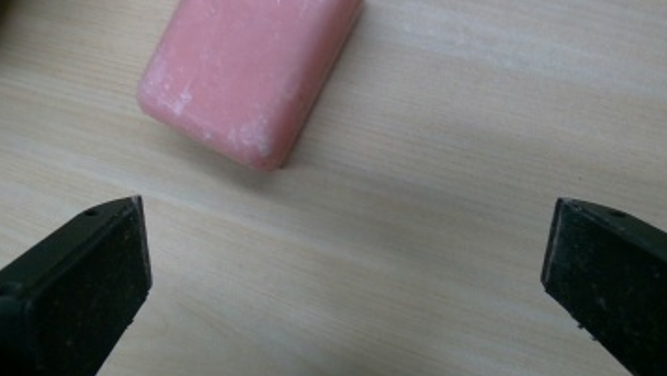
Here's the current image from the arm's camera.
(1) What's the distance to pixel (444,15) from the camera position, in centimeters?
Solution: Roughly 14.8 centimeters from the viewpoint.
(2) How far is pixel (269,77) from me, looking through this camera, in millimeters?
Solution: I'd estimate 125 millimeters.
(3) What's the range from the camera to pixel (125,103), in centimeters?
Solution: About 16.1 centimeters from the camera.
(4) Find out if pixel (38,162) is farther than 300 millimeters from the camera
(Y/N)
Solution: N
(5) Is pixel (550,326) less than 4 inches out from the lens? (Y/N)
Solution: N
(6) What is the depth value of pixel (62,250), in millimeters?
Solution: Close to 64 millimeters.
